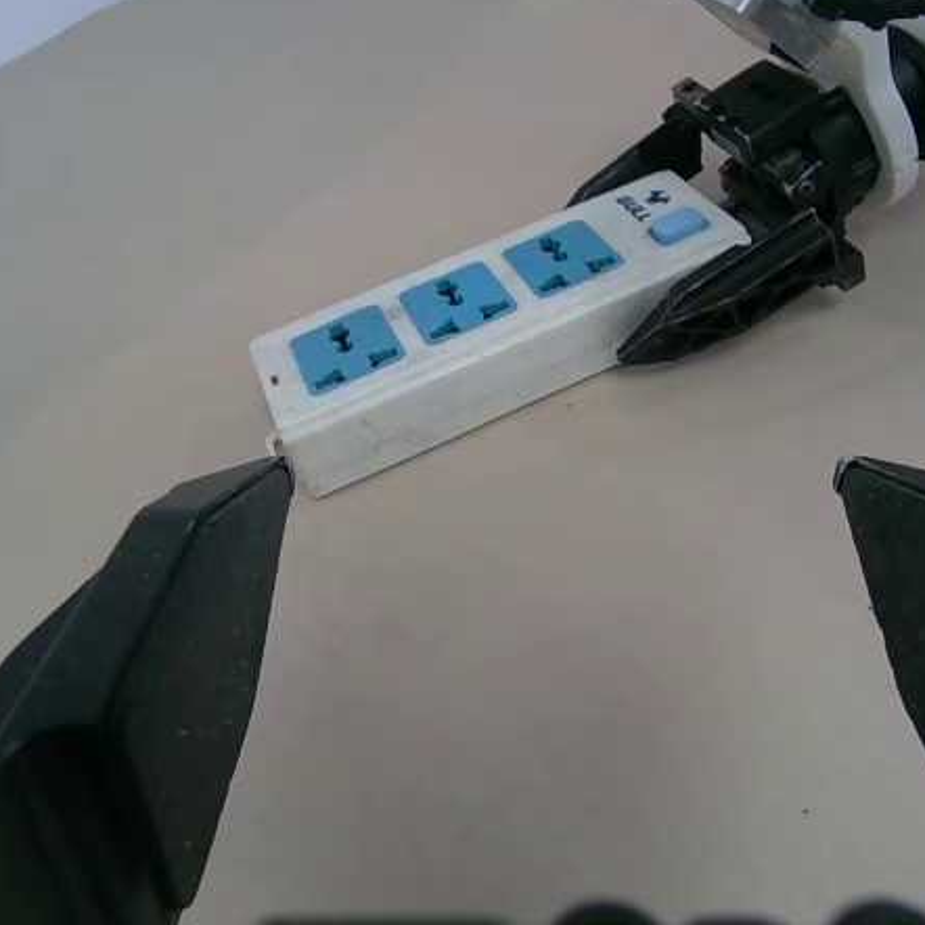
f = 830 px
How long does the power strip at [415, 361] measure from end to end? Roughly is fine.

Somewhere around 169 mm.

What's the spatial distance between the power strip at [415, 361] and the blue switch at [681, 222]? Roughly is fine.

My estimate is 105 mm.

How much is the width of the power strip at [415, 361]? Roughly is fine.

Roughly 59 mm.

